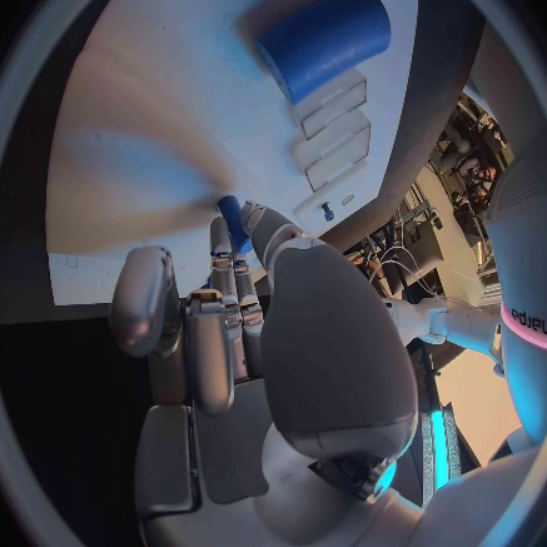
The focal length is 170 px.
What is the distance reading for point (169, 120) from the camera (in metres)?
0.070

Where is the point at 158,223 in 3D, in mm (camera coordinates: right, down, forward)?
(-101, -36, 126)

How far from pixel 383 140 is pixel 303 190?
11.8 centimetres

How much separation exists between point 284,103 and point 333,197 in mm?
147

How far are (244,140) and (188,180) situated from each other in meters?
0.048

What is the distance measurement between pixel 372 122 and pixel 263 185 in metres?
0.126

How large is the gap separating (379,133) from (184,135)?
0.644 ft

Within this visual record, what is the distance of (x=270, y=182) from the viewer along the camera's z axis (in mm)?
156

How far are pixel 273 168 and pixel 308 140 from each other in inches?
1.57

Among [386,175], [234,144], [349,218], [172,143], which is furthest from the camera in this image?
[349,218]

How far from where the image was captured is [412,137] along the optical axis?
0.170 meters

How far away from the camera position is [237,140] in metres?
0.104

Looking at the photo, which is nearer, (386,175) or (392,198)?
(386,175)

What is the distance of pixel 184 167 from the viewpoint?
10.1 cm

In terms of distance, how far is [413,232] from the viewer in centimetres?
117.7

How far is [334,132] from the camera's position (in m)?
0.110

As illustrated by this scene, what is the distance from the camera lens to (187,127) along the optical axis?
7.9 cm

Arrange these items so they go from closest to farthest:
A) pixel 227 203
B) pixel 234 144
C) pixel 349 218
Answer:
pixel 234 144 < pixel 227 203 < pixel 349 218

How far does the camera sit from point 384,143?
0.533 feet

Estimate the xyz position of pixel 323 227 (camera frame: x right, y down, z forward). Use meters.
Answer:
(0.098, -0.073, 0.317)

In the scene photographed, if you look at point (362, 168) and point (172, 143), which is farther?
point (362, 168)

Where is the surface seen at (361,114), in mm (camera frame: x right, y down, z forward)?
(68, -101, 100)

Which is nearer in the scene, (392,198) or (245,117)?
(245,117)
